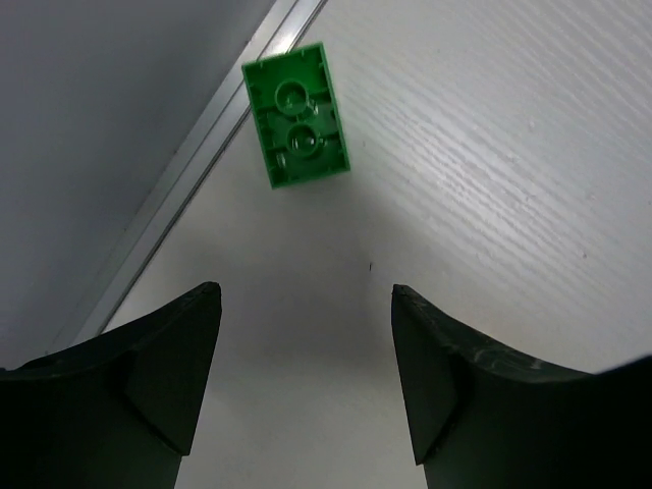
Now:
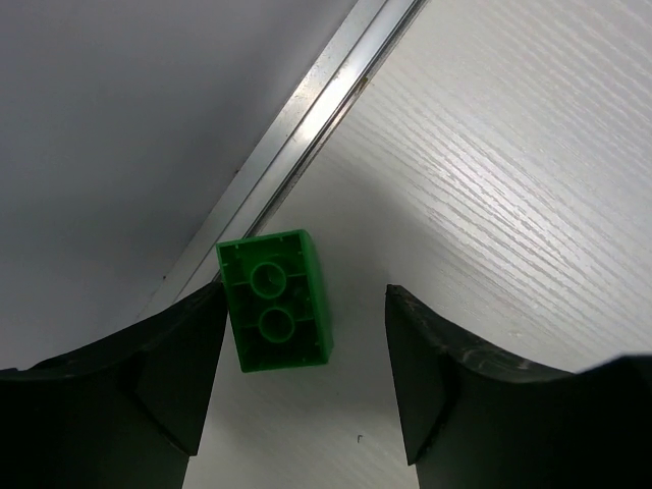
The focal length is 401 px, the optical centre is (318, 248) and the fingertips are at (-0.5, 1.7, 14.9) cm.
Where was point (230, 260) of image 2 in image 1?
[253, 84]
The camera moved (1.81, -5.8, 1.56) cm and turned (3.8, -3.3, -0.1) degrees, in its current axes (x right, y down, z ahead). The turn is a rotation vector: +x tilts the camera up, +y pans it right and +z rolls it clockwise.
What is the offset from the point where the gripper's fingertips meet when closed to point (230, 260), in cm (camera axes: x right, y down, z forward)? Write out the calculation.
Same point in image 1: (253, 84)
Lens distortion: small
With the camera's turn undone = (253, 84) rotated by (-3.8, 3.3, 0.1) degrees = (278, 115)
Shift in y = 115 - 260 = -145 px
Pixels from centre = 115 - 248 = -133 px
Depth = (focal length * move down - pixels from centre * move ahead) / shift = (401 * (-5.8) - (-133) * 1.56) / (-145) = (-2325.8 - (-207.48)) / (-145) = -2118.32 / (-145) = 14.6 cm
Right of the camera = (x - centre x) * depth / focal length = (230 - 318) * 14.6 / 401 = -3.2 cm
Down from the camera = (y - centre y) * depth / focal length = (260 - 248) * 14.6 / 401 = 0.4 cm
From the fingertips = (right, down, depth) - fingertips = (-3.2, 0.4, 14.6) - (-0.5, 1.7, 14.9) = (-2.7, -1.3, -0.3) cm
Between the fingers? maybe
